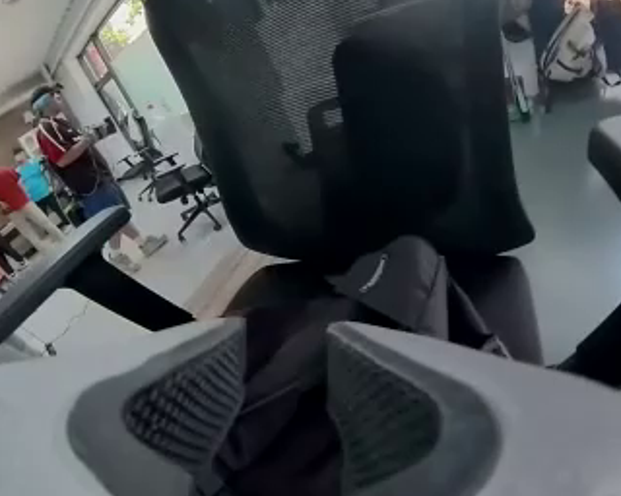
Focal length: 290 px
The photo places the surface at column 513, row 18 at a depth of 1.14 metres.
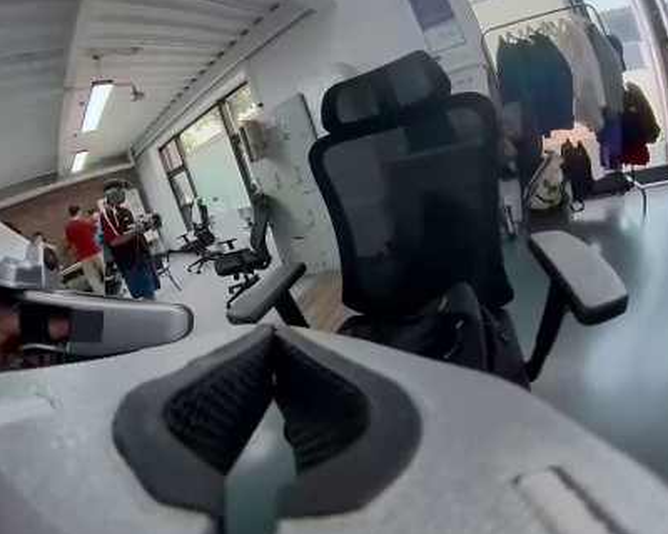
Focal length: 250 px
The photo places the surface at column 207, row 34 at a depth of 1.68 metres.
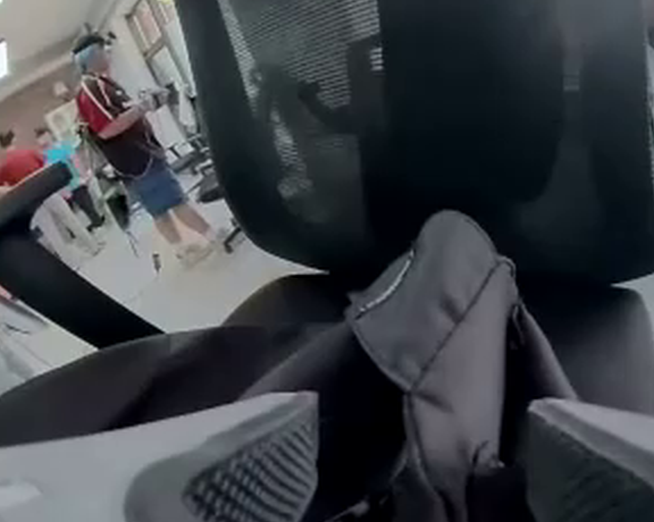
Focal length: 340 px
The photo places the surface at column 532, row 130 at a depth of 0.21 metres.
